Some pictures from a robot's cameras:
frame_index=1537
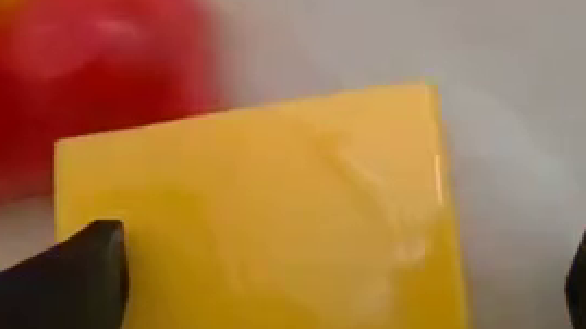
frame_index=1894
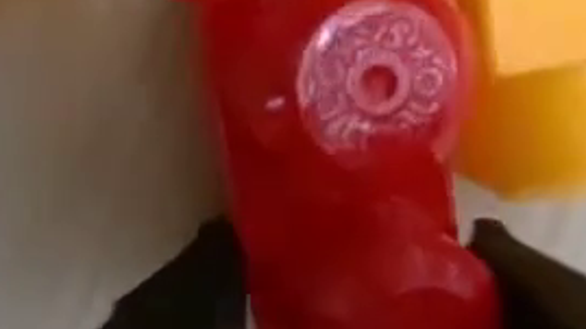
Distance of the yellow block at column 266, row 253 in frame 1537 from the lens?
10.0 cm
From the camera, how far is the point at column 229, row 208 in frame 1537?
10.2 cm
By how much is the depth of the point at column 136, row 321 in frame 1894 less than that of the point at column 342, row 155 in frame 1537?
2.7 cm
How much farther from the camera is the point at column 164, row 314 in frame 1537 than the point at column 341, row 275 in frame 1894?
2.2 cm
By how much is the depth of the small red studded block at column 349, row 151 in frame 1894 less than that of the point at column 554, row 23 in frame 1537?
3.3 cm
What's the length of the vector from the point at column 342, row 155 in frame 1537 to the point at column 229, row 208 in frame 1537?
1.8 cm
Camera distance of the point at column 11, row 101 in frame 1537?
11.4 cm
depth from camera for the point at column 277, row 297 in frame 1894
9.1 cm
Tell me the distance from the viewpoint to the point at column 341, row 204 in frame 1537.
9.9 cm
